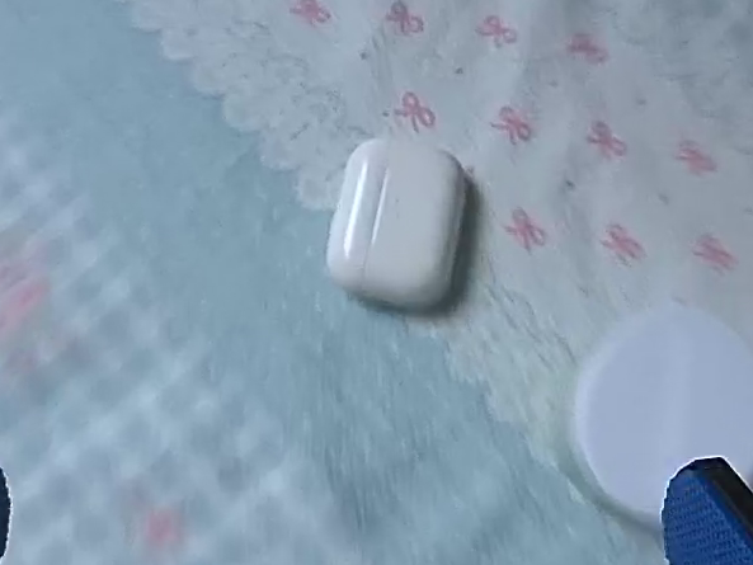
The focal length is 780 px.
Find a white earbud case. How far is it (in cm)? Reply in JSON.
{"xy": [398, 222], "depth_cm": 26.5}
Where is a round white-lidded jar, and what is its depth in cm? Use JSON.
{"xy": [677, 406], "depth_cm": 22.3}
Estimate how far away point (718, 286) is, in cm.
26.9
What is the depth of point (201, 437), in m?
0.264
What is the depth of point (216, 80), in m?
0.298
